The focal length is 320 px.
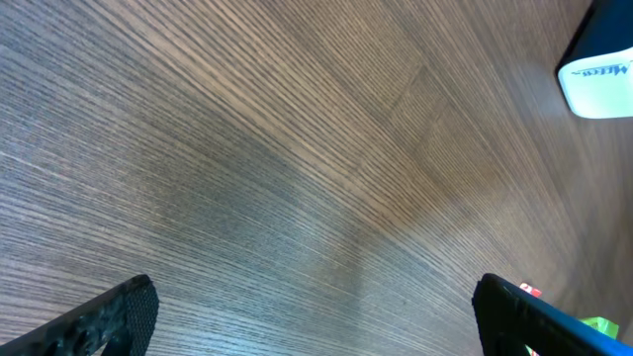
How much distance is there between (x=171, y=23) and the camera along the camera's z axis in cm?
12.5

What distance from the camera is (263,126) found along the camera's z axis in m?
0.155

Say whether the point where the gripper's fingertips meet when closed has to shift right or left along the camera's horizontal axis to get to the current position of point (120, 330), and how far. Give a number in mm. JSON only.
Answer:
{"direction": "left", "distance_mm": 48}

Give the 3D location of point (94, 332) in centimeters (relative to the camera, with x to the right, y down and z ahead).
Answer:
(-4.9, 3.4, 7.0)

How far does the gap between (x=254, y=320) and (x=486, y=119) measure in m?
0.223

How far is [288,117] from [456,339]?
28.3 centimetres

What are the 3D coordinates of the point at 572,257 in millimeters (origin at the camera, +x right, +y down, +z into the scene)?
(349, 108, 434)

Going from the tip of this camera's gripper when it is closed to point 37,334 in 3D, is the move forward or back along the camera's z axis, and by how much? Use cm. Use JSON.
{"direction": "back", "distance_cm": 3.4}

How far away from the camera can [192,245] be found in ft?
0.492

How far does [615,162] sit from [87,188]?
0.592 m

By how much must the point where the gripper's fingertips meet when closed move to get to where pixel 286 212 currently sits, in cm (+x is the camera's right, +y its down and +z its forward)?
(-1.6, -1.6, 7.8)

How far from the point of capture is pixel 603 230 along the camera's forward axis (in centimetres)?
48.1

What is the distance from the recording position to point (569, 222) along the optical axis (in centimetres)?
39.7

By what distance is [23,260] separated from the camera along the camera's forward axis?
0.385ft

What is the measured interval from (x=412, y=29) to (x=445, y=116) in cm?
6.6

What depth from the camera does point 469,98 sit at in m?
0.235

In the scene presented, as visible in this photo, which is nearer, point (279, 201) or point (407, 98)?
point (279, 201)

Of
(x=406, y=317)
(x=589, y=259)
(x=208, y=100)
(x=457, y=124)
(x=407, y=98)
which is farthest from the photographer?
(x=589, y=259)

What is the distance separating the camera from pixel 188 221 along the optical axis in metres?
0.146

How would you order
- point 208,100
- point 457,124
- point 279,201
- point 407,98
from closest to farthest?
point 208,100, point 279,201, point 407,98, point 457,124

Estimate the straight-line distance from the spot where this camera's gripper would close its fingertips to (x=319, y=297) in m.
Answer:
0.113

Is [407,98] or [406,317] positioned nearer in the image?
[407,98]

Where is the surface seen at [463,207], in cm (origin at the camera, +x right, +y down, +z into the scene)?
(12.0, 2.3, 26.2)

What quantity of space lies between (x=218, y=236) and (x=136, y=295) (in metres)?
0.070

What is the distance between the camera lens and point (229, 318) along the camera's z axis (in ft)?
0.557

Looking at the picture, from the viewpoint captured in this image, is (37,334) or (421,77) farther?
(421,77)

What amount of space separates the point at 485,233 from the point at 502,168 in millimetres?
61
